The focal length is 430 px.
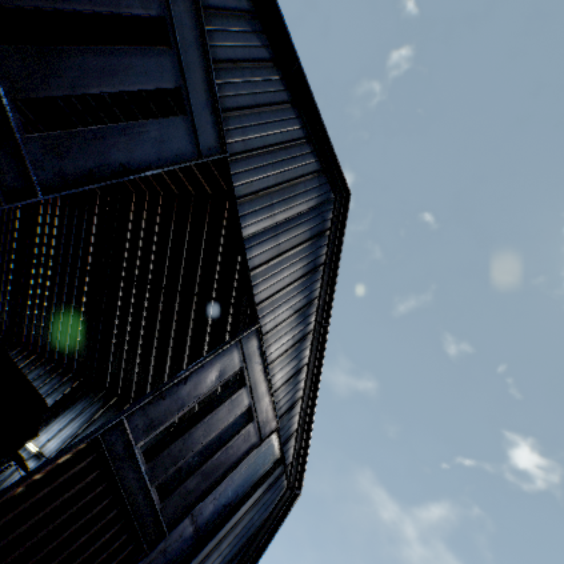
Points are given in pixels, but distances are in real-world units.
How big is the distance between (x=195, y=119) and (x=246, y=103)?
234 centimetres

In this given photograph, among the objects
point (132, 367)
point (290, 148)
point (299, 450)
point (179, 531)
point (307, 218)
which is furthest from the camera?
point (132, 367)

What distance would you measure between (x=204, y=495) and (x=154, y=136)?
11.1m

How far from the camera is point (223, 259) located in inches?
882

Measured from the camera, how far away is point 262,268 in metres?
14.9

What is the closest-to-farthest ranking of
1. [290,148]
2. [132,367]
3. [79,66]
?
1. [79,66]
2. [290,148]
3. [132,367]

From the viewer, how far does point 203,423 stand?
13.4 meters

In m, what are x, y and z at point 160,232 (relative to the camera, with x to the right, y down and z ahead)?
(-7.21, -2.86, 25.93)

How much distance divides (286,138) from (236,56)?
307 centimetres

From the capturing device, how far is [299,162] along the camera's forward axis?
15.8m

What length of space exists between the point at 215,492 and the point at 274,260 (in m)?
8.30

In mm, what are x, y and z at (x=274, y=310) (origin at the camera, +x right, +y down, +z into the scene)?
(-273, 1079, 15708)

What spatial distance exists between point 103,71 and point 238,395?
10.1 metres

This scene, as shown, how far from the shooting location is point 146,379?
25.6m

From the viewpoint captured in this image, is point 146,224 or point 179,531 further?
point 146,224

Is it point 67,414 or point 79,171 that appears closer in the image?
point 79,171

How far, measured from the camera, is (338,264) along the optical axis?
18.1m

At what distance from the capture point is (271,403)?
16016 millimetres

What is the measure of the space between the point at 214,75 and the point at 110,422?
9.63 m

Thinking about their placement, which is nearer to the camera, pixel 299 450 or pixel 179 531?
pixel 179 531

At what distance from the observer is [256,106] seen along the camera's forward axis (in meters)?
13.7

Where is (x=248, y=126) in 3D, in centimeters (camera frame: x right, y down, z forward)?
(-102, -482, 1358)

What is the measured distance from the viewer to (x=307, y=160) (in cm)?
1611
